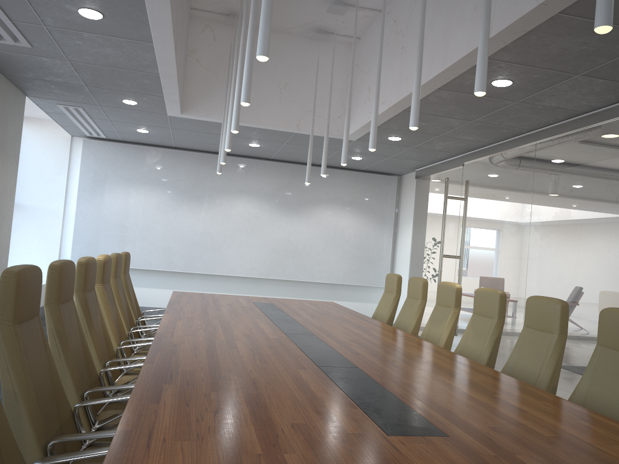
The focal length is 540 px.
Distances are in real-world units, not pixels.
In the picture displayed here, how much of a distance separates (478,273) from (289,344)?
208 inches

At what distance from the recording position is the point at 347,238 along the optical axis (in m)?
11.7

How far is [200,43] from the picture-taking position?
320 inches

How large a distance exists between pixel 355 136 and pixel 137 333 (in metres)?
4.52

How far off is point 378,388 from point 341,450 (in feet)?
3.27

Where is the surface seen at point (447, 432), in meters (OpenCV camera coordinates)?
(0.57, 0.83, 2.20)

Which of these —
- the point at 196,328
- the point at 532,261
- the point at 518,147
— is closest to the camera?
the point at 196,328

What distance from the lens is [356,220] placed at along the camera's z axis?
11733 mm

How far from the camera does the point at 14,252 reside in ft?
34.2

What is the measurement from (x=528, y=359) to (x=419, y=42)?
2.60m

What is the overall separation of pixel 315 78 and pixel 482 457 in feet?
24.1

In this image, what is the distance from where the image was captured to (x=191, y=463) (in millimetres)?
1674

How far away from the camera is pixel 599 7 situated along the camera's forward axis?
2.26m

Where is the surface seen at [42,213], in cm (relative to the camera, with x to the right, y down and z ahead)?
(-525, -36, 1053)

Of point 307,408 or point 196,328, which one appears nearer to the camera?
point 307,408

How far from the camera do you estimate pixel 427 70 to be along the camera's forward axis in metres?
5.66

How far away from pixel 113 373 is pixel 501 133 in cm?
595

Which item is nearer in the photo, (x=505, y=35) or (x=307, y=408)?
(x=307, y=408)

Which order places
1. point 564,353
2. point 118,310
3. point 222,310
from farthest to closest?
1. point 564,353
2. point 222,310
3. point 118,310

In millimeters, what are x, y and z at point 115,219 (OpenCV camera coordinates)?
(-3865, -258, 10662)

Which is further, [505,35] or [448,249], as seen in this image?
[448,249]

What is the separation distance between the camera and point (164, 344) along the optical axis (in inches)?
141

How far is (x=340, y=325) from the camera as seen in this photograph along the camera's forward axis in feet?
17.3
